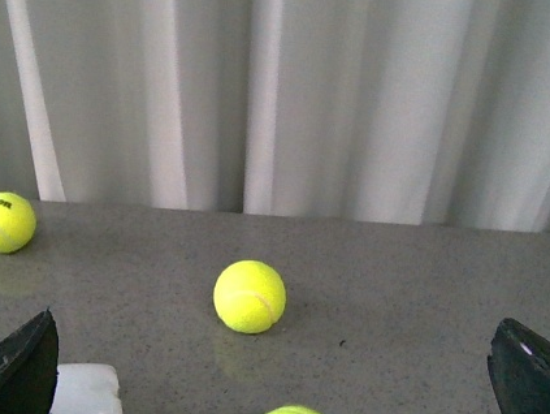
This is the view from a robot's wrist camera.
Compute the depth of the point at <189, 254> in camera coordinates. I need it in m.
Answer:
0.609 metres
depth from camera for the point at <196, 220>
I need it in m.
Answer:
0.682 metres
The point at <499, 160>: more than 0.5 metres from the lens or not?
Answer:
Yes
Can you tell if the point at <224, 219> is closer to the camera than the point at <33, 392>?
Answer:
No
